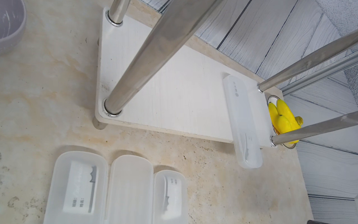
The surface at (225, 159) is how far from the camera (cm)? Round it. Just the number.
49
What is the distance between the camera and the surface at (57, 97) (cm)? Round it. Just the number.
28
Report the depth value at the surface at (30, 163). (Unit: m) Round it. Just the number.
0.23
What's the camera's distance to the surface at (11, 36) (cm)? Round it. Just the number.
22
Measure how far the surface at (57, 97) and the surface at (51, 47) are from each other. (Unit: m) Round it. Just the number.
0.09
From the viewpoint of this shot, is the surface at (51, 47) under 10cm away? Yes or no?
No
